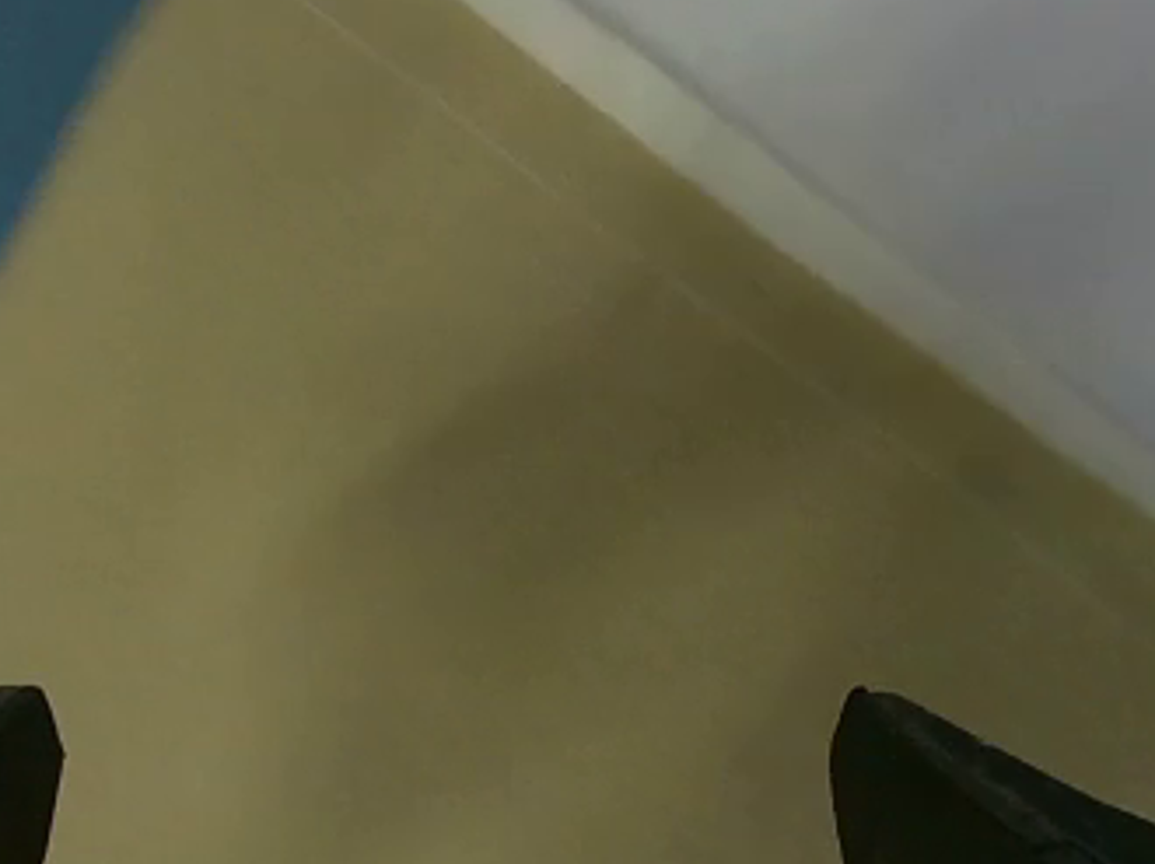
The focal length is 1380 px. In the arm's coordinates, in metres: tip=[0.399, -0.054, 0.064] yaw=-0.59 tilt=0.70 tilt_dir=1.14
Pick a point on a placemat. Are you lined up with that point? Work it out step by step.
Placemat: pixel (484, 498)
Where the gripper would land, going straight down: (491, 608)
Offset right in the image ≈ -0.001 m
Offset up in the image ≈ 0.016 m
Image right, in the arm's axes = (cos(yaw), sin(yaw)) = (cos(-0.59), sin(-0.59)) = (0.831, -0.556)
Image up, in the arm's axes = (-sin(yaw), cos(yaw)) = (0.556, 0.831)
Move = offset right × image right + offset up × image up = -0.001 × (0.831, -0.556) + 0.016 × (0.556, 0.831) = (0.008, 0.014) m
Target = tip + move = (0.399, -0.054) + (0.008, 0.014) = (0.407, -0.040) m
Distance to move = √(0.008² + 0.014²) = 0.016 m
Lined up (within 0.02 m)? 0.016 < 0.02, so yes
